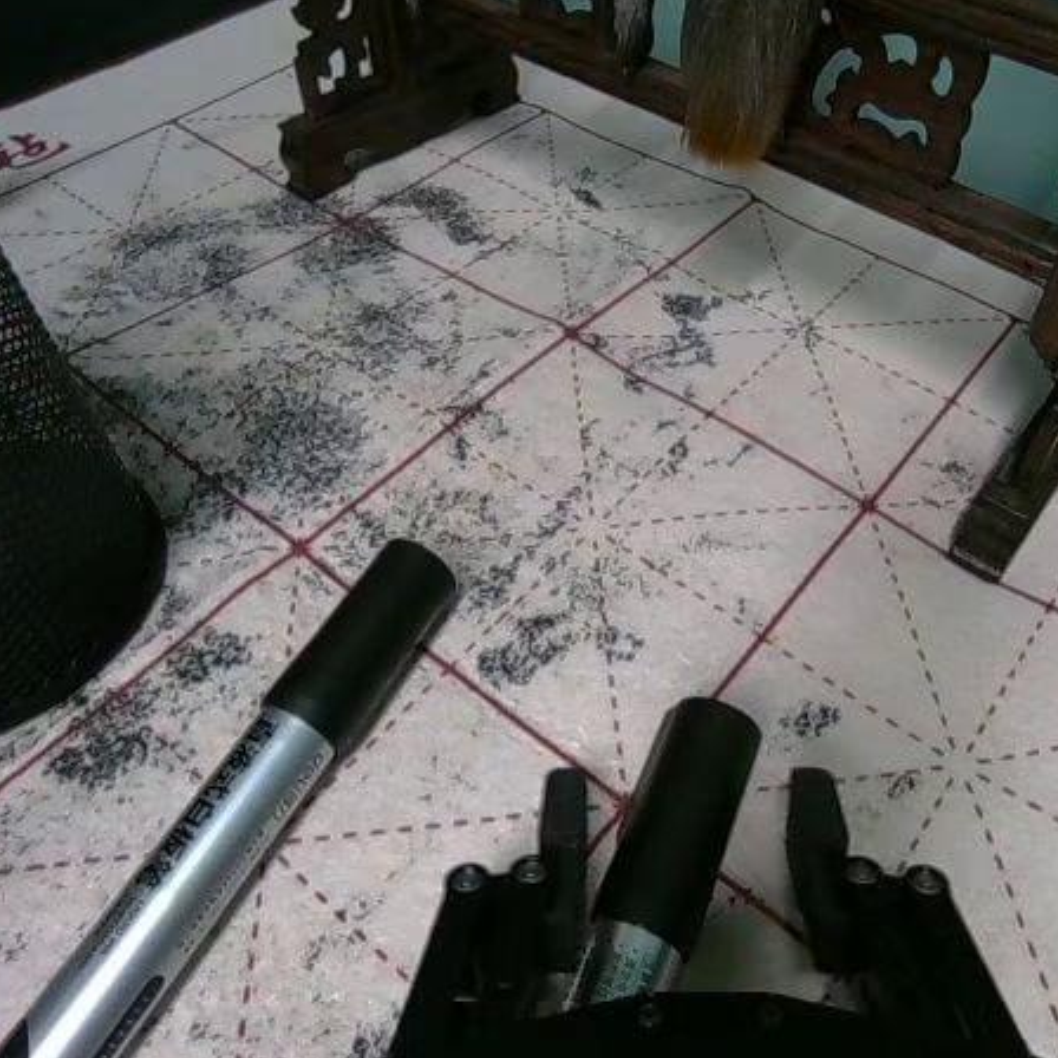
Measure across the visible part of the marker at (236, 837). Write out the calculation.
Real span ≈ 1.6 cm
Endpoints: (192, 804), (262, 856)
Apparent span = √((262 − 192)² + (856 − 804)²) = 87 px
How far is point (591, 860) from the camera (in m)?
0.176
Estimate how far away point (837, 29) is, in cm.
21.3
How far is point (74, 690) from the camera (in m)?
0.193
